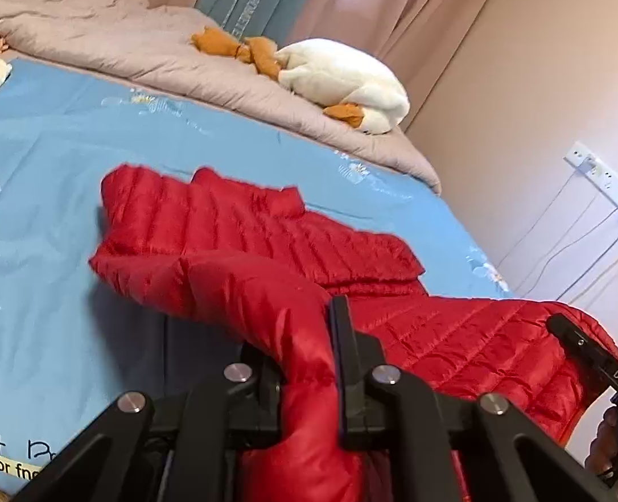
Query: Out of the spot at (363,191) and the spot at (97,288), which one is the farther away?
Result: spot at (363,191)
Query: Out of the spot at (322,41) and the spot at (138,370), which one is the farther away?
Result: spot at (322,41)
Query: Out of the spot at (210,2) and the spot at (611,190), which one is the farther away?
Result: spot at (210,2)
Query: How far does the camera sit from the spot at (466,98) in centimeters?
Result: 150.8
